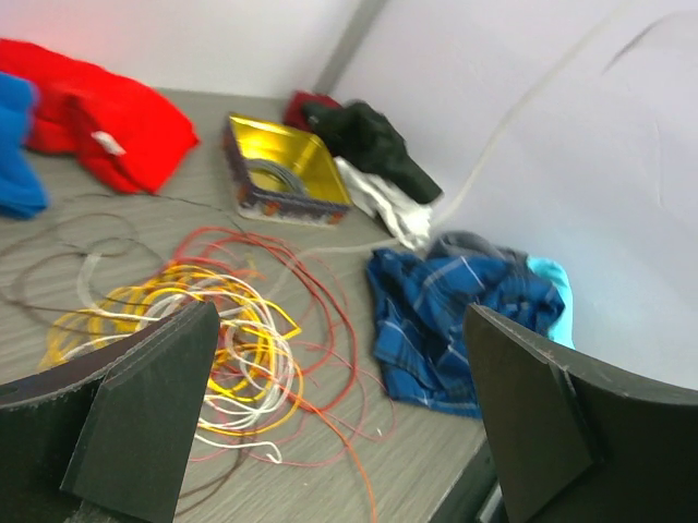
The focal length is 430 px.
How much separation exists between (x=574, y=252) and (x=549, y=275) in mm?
116

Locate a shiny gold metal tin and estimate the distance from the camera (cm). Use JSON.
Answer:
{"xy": [300, 208], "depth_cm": 60.3}

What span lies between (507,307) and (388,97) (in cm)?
48.3

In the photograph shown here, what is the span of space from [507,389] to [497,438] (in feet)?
0.06

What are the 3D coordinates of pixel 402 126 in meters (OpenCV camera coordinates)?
(0.102, -0.263, 0.822)

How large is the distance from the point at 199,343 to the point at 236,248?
415 millimetres

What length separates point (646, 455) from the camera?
0.06m

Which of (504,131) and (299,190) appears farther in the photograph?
(504,131)

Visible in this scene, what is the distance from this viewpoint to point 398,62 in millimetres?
798

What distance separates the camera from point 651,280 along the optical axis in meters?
0.63

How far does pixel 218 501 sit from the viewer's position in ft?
1.12

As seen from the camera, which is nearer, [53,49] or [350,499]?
[350,499]

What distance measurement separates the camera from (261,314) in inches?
17.76

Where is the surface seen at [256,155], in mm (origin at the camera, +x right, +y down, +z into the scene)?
(-151, -176, 693)

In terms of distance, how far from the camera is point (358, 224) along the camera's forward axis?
28.36 inches

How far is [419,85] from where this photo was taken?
2.568 ft

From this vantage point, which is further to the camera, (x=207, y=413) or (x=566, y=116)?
(x=566, y=116)

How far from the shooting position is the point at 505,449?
0.11 meters
